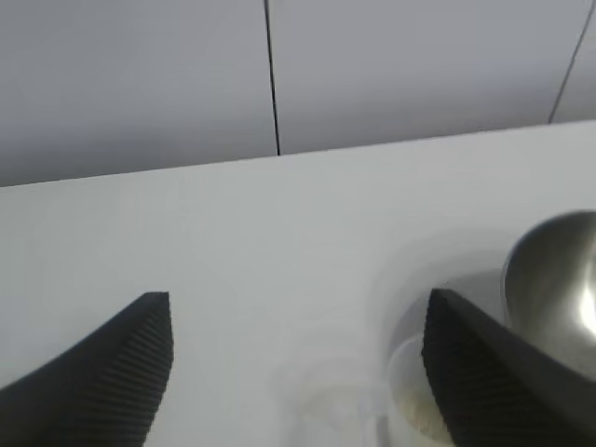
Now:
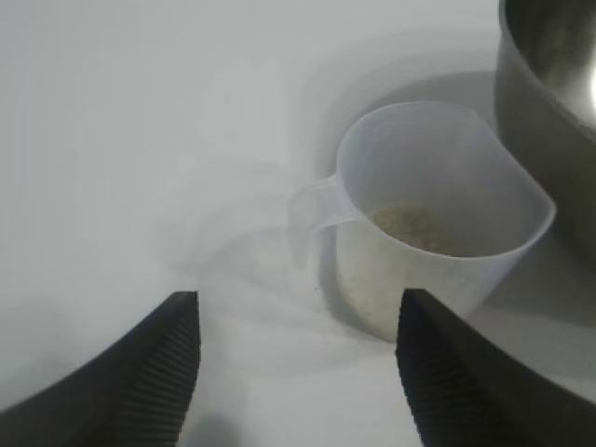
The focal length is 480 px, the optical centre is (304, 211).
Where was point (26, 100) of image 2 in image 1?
[199, 268]
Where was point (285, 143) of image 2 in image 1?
[367, 320]
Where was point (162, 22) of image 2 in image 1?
[289, 212]
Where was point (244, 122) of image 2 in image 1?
[340, 299]
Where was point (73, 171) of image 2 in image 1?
[226, 327]
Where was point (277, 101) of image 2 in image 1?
[364, 284]
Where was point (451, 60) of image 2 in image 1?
[499, 260]
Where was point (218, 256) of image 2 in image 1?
[315, 405]
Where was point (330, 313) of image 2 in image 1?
out of view
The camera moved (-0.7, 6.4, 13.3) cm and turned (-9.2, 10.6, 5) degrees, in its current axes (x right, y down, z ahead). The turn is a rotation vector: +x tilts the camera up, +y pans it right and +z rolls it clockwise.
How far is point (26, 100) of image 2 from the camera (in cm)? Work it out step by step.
Match in image 1: (199, 268)
Lens distortion: small
Corrected for the turn = (199, 268) rotated by (9.2, -10.6, -5) degrees = (104, 205)
Shift in y = 205 - 100 = 105 px
Pixels from centre = 205 - 211 = -6 px
Depth = (focal length * move down - pixels from centre * move ahead) / shift = (480 * 6.4 - (-6) * 13.3) / 105 = (3072 - (-79.8)) / 105 = 3151.8 / 105 = 30.0 cm
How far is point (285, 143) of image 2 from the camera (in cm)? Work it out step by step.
Match in image 1: (367, 320)
Lens distortion: small
Corrected for the turn = (367, 320) rotated by (9.2, -10.6, -5) degrees = (283, 239)
Shift in y = 239 - 143 = 96 px
Pixels from centre = 239 - 211 = 28 px
Depth = (focal length * move down - pixels from centre * move ahead) / shift = (480 * 6.4 - 28 * 13.3) / 96 = (3072 - 372.4) / 96 = 2699.6 / 96 = 28.1 cm
